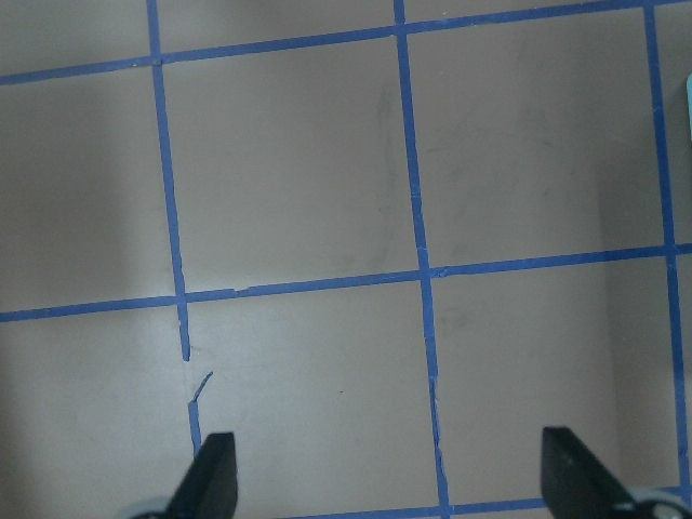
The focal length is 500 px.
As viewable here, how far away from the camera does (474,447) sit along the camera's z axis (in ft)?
1.652

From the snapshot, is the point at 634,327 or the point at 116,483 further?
the point at 116,483

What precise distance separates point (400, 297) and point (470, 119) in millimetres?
187

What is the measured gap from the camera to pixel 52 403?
523mm

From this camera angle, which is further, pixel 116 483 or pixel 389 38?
pixel 116 483

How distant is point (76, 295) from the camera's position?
517 mm

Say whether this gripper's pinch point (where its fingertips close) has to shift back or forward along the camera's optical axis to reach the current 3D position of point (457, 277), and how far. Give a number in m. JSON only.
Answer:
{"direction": "forward", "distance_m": 0.337}

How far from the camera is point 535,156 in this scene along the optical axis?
0.488m

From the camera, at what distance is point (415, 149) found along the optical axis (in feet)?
1.617

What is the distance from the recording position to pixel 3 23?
19.97 inches

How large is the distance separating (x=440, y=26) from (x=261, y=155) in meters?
0.214

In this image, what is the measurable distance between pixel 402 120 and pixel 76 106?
0.329m

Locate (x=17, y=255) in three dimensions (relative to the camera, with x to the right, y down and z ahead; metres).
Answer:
(-0.342, -0.004, 0.518)

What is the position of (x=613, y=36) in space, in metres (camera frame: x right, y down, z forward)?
(0.254, -0.214, 0.479)

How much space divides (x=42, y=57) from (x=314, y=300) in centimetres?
36.9

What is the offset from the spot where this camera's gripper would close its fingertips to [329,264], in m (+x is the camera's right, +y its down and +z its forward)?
(-0.031, -0.053, 0.342)

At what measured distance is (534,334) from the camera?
0.496 metres

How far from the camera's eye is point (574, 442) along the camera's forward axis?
132 mm

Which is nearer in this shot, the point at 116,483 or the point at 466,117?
the point at 466,117

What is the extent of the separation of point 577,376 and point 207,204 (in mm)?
406

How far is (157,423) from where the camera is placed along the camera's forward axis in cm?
51.9

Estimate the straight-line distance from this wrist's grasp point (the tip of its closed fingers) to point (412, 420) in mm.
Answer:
364

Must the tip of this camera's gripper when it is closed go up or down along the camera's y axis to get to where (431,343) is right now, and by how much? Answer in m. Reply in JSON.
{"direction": "down", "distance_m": 0.026}

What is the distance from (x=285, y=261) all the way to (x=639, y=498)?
16.74 inches

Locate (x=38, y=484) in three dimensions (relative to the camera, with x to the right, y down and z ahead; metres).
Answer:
(-0.328, 0.239, 0.528)
